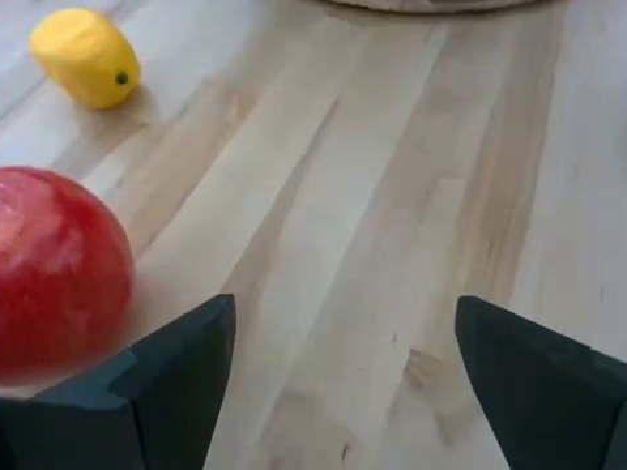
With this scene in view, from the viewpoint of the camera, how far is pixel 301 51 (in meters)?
0.275

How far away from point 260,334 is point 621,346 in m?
0.153

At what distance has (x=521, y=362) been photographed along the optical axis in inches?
3.09

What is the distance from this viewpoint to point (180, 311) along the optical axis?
173mm

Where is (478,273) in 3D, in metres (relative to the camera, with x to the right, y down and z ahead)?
(0.076, 0.018, 0.196)

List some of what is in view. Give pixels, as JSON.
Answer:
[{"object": "apple", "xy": [5, 266]}]

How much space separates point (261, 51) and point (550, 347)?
0.252 metres

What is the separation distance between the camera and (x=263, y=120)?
0.780 feet

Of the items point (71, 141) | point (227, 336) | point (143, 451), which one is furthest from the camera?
point (71, 141)

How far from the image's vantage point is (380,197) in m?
0.215

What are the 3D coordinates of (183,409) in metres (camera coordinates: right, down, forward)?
(-0.023, 0.030, 0.073)

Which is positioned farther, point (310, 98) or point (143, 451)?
point (310, 98)

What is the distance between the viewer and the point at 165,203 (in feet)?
0.662

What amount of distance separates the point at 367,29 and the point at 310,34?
4.1 centimetres

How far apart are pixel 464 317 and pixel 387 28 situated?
0.254 metres

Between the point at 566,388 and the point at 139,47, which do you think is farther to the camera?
the point at 139,47

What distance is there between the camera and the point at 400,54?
281 millimetres

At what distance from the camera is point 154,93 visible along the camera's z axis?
243 mm
